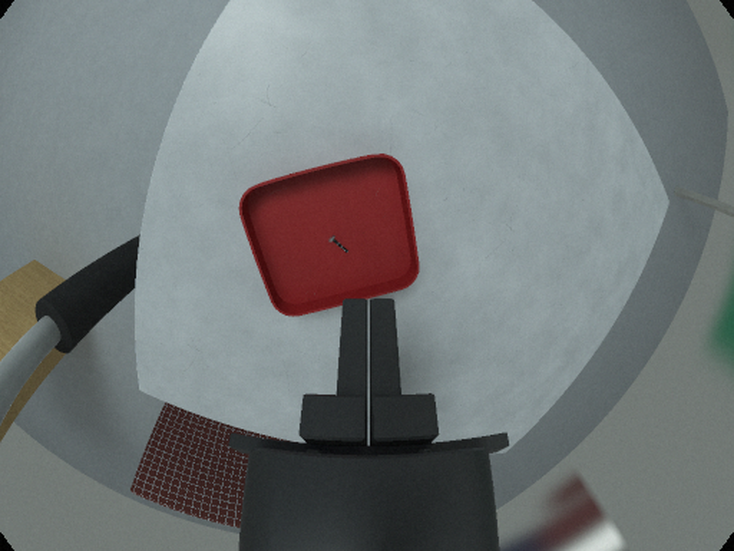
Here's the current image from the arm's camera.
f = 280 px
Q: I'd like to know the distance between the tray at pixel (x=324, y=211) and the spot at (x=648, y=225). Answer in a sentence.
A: The distance separating the tray at pixel (x=324, y=211) and the spot at (x=648, y=225) is roughly 55.9 cm.
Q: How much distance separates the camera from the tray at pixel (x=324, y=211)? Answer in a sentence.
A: The depth at the tray at pixel (x=324, y=211) is 23.4 cm.
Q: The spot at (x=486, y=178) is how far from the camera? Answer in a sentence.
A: Relative to the camera, the spot at (x=486, y=178) sits at a depth of 24.6 cm.
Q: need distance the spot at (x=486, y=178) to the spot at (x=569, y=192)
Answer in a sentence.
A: The real-world distance between the spot at (x=486, y=178) and the spot at (x=569, y=192) is approximately 13.0 cm.
